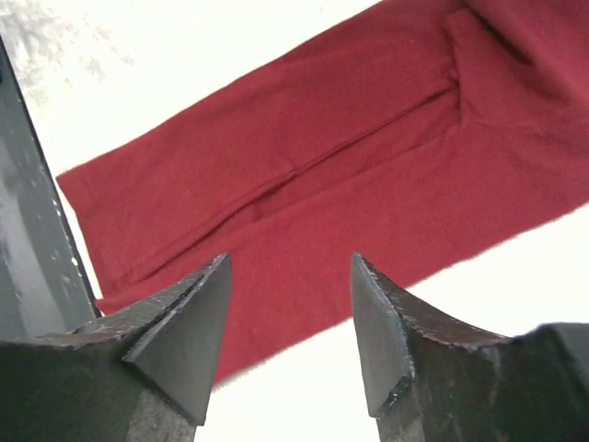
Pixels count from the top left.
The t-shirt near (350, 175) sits 32.4 centimetres from the camera.
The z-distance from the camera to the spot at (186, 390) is 9.3 centimetres.
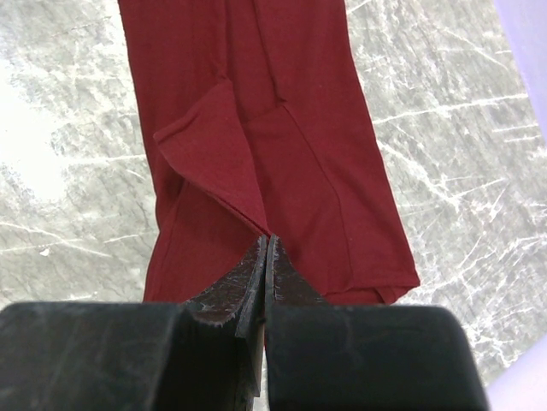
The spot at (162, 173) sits 32.4 centimetres from the camera.
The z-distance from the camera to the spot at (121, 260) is 31.8 centimetres.
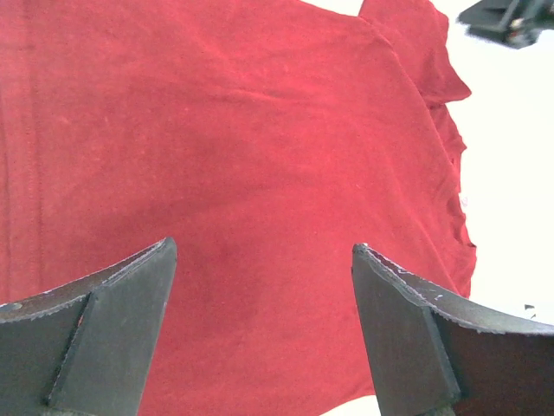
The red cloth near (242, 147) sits 33.9 centimetres from the camera.
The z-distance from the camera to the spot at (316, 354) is 37.9 centimetres.
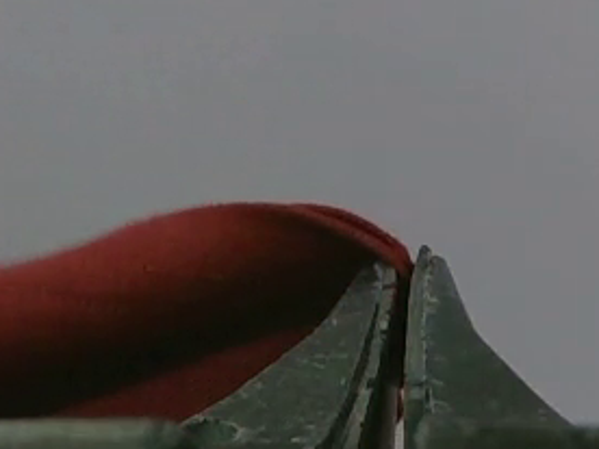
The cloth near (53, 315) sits 14.6 centimetres from the camera.
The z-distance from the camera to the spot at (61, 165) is 75.8 centimetres.
